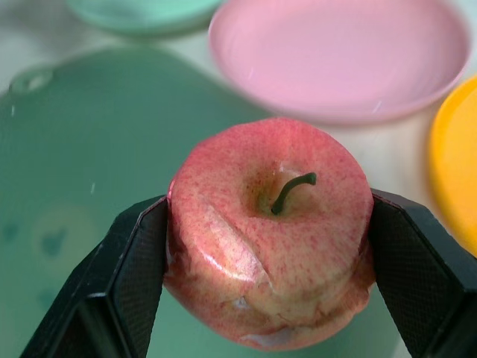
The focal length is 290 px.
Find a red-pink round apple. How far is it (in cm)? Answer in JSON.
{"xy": [277, 281], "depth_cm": 7.0}
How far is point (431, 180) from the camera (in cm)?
18.7
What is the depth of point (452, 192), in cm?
17.9
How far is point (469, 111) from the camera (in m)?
0.205
